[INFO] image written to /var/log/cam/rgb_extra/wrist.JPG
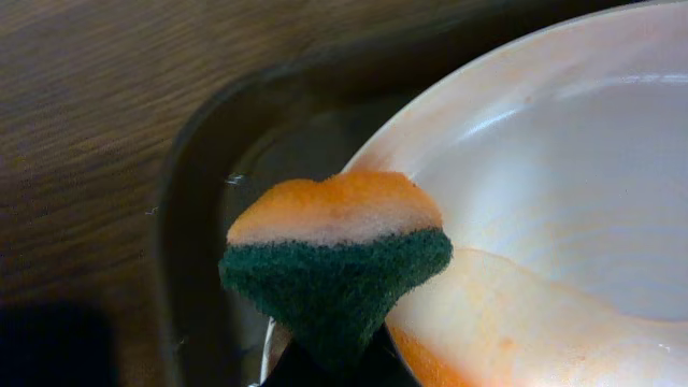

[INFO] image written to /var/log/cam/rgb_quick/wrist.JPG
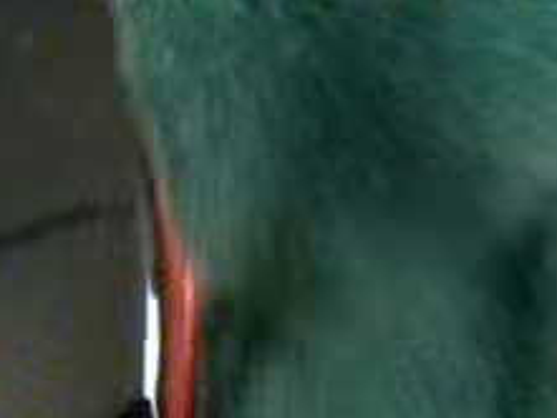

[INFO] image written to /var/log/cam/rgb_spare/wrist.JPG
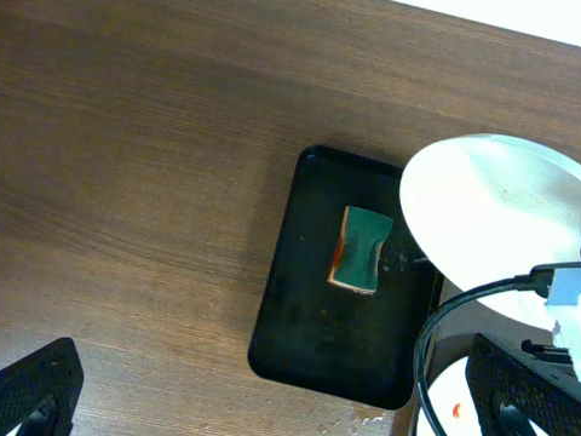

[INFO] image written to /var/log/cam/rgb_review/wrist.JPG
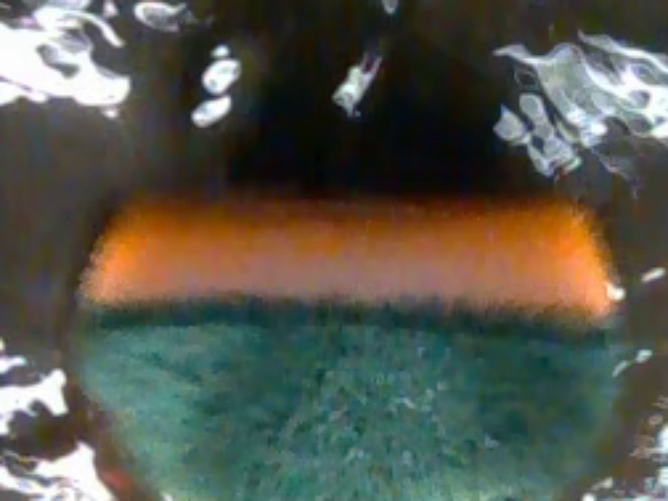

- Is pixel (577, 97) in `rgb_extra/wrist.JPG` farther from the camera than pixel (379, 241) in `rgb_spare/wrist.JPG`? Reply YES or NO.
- NO
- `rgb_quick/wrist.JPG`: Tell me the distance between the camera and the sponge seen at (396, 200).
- ~4.0 in
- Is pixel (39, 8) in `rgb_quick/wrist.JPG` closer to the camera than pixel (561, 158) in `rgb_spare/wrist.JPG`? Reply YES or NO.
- YES
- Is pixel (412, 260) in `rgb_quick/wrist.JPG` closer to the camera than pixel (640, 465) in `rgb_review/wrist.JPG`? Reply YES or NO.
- YES
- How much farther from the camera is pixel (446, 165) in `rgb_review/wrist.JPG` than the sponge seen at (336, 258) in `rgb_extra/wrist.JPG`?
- 1.8 in
